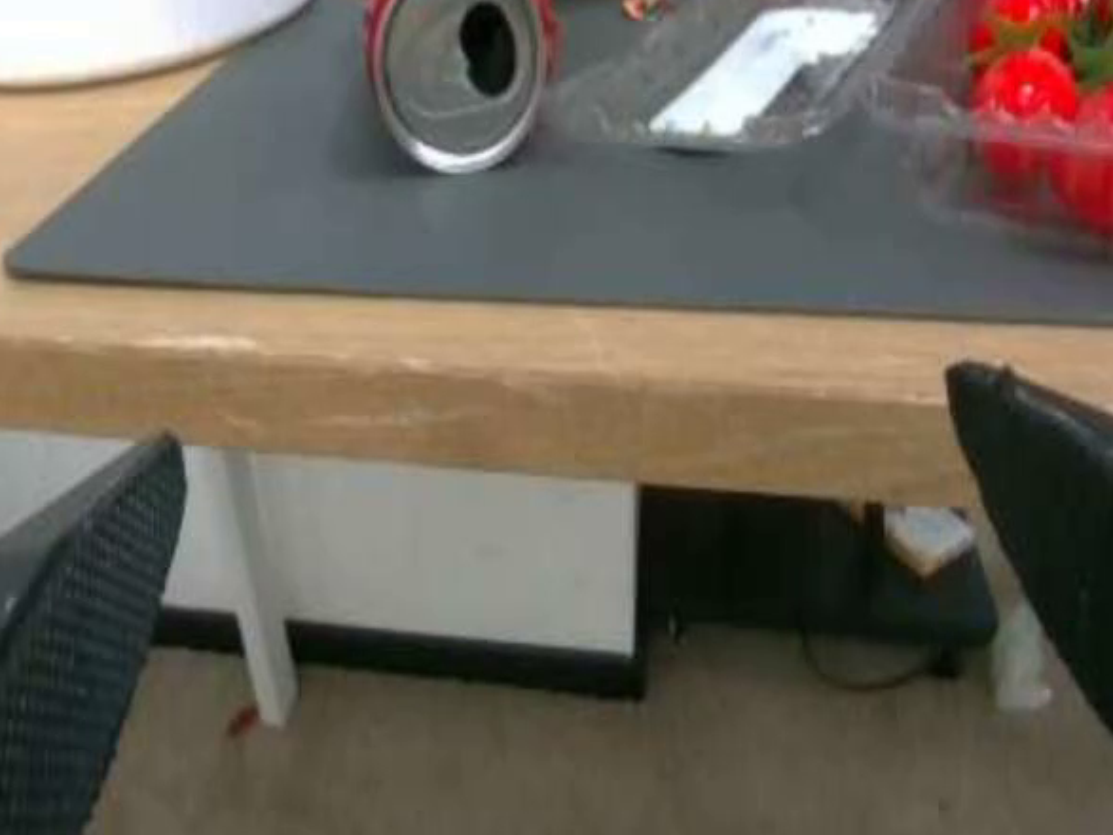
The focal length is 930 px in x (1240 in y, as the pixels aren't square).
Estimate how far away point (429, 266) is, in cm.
25.3
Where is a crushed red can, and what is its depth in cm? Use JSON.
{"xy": [461, 29], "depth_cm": 28.7}
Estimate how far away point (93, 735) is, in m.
0.095
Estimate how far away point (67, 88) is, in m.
0.407
